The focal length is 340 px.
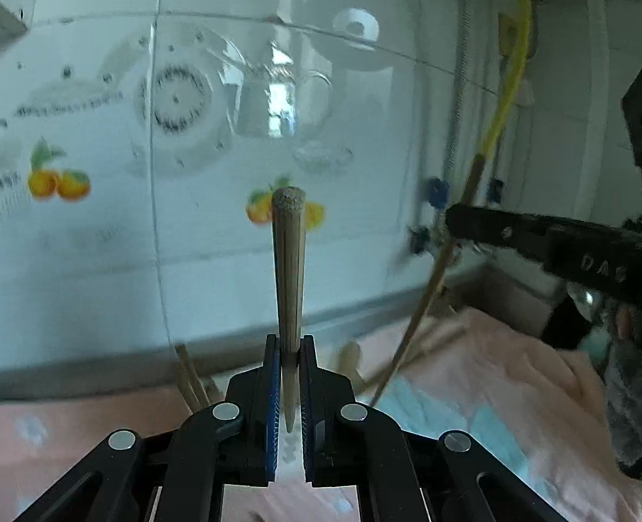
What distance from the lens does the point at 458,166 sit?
507 millimetres

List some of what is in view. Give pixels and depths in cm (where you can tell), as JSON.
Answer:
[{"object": "pink towel", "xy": [495, 376], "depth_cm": 51.1}, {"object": "wooden chopstick", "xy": [288, 267]}, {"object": "tiled wall", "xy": [189, 137], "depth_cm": 28.6}]

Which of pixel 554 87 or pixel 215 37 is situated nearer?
pixel 215 37

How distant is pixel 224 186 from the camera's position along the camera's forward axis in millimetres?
326

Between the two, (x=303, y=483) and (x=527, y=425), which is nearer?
(x=303, y=483)

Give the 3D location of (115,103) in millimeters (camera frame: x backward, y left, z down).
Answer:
(-234, 179, -142)

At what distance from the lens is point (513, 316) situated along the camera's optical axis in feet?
2.070

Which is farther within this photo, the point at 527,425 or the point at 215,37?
the point at 527,425

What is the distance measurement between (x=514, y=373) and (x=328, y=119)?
51.6 cm

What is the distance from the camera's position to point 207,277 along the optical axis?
1.177 ft

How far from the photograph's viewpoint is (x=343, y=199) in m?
0.414

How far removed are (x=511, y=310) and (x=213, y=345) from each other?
23.57 inches

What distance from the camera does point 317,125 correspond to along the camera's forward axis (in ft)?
1.161

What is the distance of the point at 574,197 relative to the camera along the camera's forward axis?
0.500m

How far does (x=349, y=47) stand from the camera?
331mm

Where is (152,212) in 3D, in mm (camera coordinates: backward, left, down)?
(-296, 163, -47)

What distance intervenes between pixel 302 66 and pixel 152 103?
160 mm

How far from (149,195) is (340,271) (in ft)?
0.886
